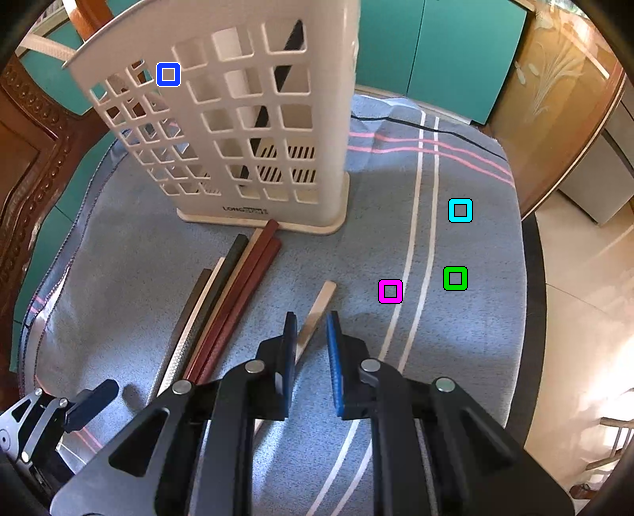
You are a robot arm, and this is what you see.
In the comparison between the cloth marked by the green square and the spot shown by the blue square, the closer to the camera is the spot shown by the blue square.
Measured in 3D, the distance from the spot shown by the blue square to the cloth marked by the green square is 21 cm.
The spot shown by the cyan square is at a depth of 17 cm.
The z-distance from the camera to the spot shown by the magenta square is 15 cm.
